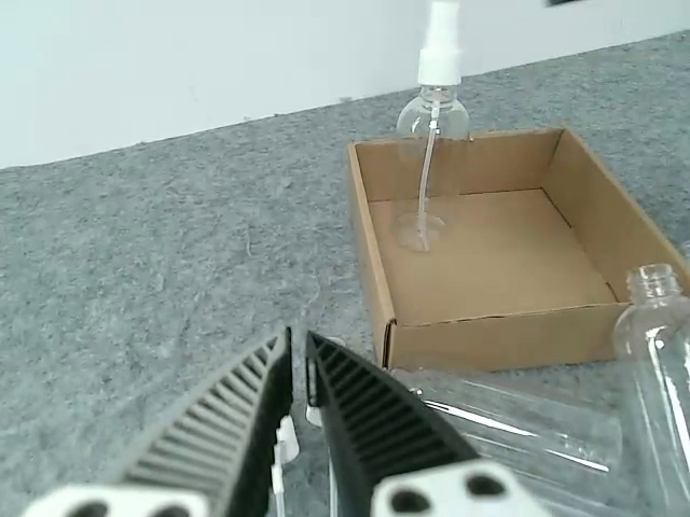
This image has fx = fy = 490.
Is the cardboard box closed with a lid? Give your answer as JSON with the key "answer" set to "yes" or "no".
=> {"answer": "no"}
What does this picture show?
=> A black-fingered gripper reaches over a grey felt-like surface where an open cardboard box holds a clear spray bottle with a white top, with more clear bottles without tops and some white spray parts lying nearby.
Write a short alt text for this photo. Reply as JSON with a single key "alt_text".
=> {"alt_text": "A robot gripper above a grey surface with clear plastic bottles and an open cardboard box"}
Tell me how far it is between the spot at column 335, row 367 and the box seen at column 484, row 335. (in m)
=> ~0.163 metres
